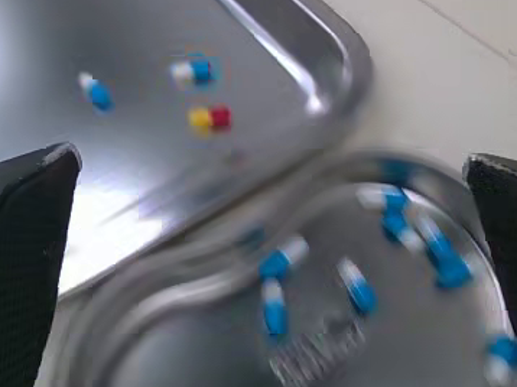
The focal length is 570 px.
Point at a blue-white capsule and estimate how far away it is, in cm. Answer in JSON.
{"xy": [361, 292], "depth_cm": 21.4}
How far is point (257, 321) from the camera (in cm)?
21.1
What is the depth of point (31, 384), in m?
0.077
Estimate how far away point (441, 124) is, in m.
0.270
